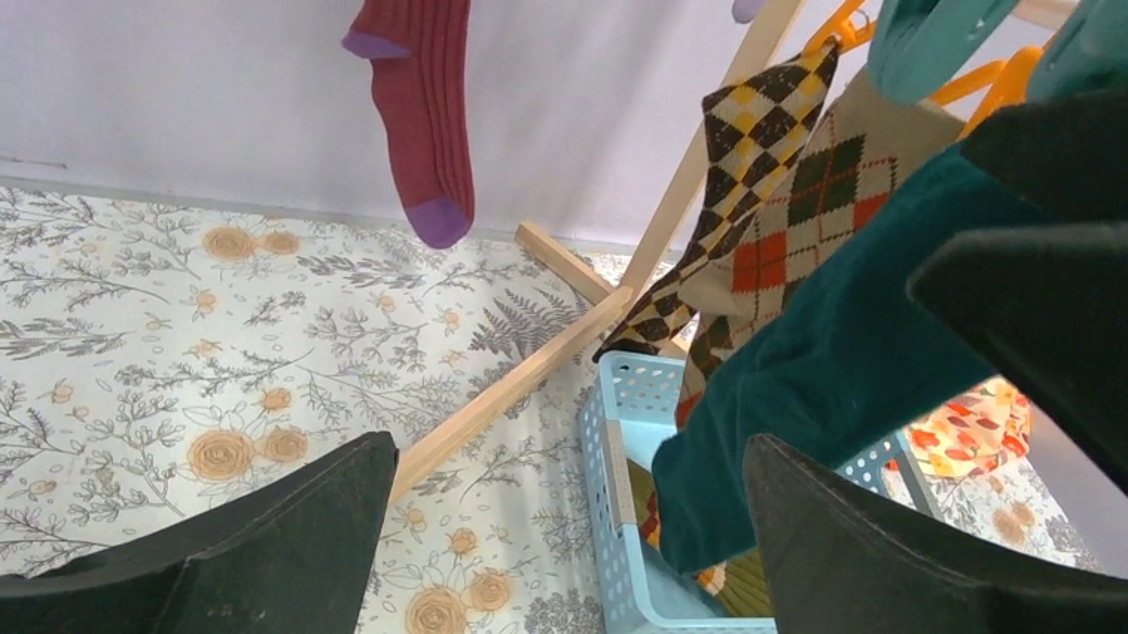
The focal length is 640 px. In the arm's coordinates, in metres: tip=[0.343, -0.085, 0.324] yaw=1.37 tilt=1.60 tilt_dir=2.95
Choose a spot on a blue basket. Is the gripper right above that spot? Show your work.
Blue basket: pixel (615, 491)
Where the gripper would land: below the image
Gap right in the image ≈ 0.116 m
Gap up in the image ≈ 0.141 m
Image right, in the arm's axes = (cos(yaw), sin(yaw)) = (cos(1.37), sin(1.37)) = (0.199, 0.980)
Image up, in the arm's axes = (-sin(yaw), cos(yaw)) = (-0.980, 0.199)
Move = gap right × image right + gap up × image up = 0.116 × (0.199, 0.980) + 0.141 × (-0.980, 0.199) = (-0.115, 0.142) m
New position = tip + move = (0.343, -0.085) + (-0.115, 0.142) = (0.228, 0.057) m
Length of the move = √((-0.115)² + 0.142²) = 0.183 m
Lined up (within 0.02 m)? 0.183 ≥ 0.02, so no
